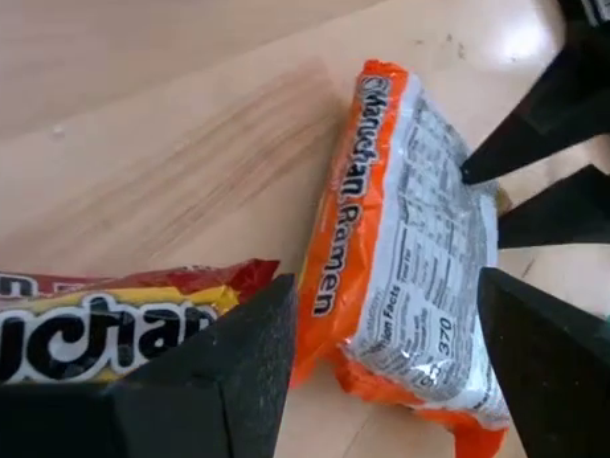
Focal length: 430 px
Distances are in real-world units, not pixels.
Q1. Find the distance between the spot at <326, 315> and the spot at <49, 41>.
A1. 10.6 centimeters.

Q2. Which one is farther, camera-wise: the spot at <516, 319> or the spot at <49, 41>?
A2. The spot at <49, 41>.

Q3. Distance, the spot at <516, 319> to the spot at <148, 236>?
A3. 9.7 centimeters.

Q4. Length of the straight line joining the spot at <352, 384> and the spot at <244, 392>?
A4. 8.2 centimeters.

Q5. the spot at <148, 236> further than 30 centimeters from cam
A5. No.

